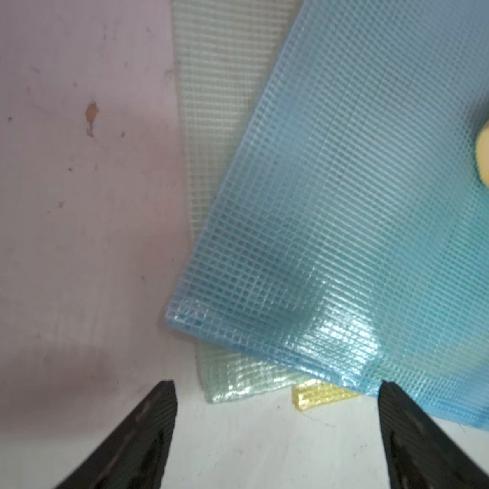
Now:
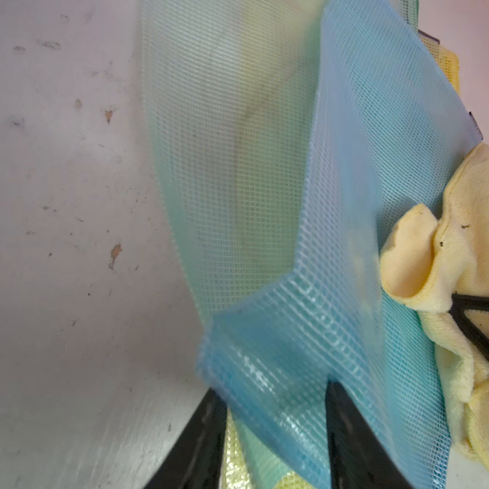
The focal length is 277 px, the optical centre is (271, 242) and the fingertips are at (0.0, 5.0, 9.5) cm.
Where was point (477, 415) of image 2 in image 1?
out of view
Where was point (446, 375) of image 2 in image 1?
out of view
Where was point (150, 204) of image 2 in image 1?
[124, 40]
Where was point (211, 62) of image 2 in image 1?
out of view
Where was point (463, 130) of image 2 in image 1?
out of view
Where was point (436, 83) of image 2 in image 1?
out of view
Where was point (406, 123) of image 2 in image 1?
out of view
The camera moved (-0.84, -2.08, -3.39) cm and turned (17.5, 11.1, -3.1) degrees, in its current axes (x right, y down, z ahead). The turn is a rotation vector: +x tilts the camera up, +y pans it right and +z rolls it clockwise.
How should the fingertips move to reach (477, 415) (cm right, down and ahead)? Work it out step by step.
In image 1: out of view, so can't triangulate
Estimated depth ≈ 19.1 cm
Right of the camera ≈ 14.3 cm
Down from the camera ≈ 11.3 cm
Offset = (right, down, depth) - fingertips = (14.3, 11.3, 19.1) - (0.0, 5.0, 9.5) = (14.3, 6.3, 9.6) cm
Between the fingers? no
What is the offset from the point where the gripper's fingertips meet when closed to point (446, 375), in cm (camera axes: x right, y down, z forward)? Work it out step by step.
In image 1: out of view, so can't triangulate
Estimated depth ≈ 19.9 cm
Right of the camera ≈ 12.6 cm
Down from the camera ≈ 9.0 cm
Offset = (right, down, depth) - fingertips = (12.6, 9.0, 19.9) - (0.0, 5.0, 9.5) = (12.6, 4.0, 10.4) cm
Between the fingers? no
